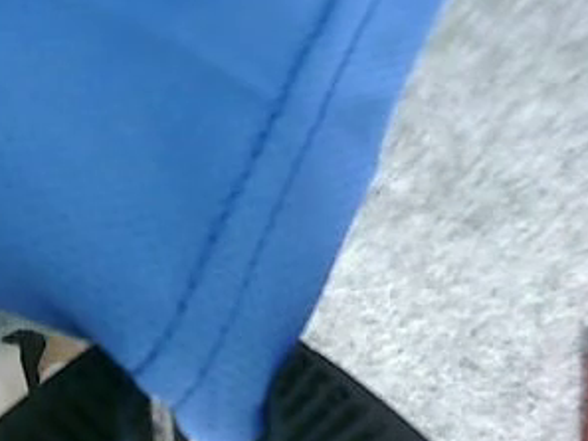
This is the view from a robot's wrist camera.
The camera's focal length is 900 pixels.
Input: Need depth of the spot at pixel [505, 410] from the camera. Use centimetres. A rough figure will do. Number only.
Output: 22
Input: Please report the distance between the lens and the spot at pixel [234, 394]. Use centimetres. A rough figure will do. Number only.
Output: 12
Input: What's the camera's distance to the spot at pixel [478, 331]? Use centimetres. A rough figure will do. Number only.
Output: 21
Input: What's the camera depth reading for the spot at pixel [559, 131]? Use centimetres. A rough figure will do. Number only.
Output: 19
